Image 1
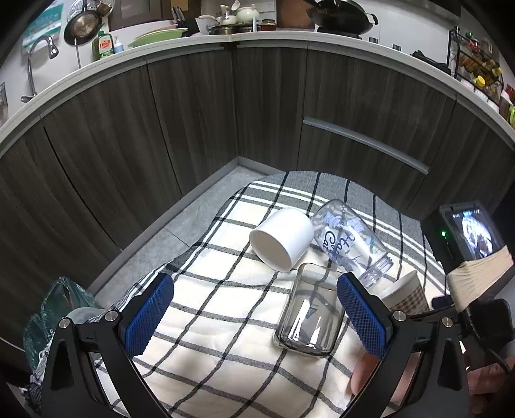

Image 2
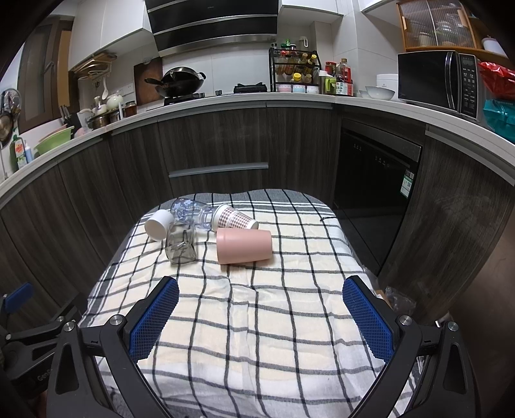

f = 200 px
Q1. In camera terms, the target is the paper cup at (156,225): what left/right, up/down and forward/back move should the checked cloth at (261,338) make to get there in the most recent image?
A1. 10.0 inches left, 6.6 inches up, 6.9 inches forward

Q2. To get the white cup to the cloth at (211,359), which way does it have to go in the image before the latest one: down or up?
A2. down

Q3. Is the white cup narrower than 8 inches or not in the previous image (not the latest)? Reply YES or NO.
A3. YES

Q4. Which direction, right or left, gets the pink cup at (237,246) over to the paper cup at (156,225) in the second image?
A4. left

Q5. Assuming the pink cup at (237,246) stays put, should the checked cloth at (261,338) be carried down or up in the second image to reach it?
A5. up

